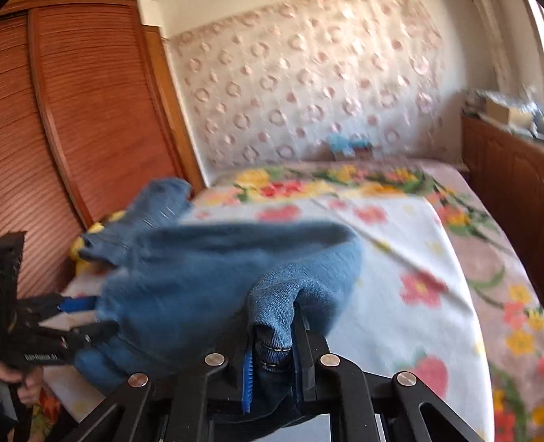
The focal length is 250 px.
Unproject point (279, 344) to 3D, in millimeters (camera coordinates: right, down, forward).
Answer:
(3, 46, 89)

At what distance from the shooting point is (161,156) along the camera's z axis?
4.469 feet

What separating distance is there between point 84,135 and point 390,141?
1.992 meters

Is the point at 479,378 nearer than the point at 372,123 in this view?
Yes

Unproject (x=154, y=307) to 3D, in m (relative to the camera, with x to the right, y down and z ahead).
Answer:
(-0.132, 0.094, 0.259)

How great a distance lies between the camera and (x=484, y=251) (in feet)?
2.128

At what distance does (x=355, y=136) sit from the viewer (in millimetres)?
1929

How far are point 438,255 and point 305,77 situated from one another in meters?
1.901

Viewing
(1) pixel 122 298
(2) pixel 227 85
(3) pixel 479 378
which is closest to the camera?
(3) pixel 479 378

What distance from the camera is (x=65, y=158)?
2.569 feet

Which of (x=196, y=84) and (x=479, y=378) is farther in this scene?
(x=196, y=84)

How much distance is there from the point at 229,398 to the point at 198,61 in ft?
8.009

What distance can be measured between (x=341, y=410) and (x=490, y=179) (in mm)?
1908

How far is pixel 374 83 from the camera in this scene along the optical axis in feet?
5.445

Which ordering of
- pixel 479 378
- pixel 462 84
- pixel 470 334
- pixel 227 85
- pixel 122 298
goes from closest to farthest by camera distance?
pixel 479 378 → pixel 470 334 → pixel 122 298 → pixel 462 84 → pixel 227 85

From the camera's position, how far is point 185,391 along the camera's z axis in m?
0.061

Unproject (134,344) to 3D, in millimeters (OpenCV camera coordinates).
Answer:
(-151, 129, 231)

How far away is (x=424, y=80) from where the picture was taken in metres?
1.492

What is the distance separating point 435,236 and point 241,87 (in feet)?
6.705

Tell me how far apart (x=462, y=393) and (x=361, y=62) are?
6.749ft

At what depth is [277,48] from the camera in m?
1.717

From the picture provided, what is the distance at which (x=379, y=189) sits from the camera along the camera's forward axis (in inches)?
46.89
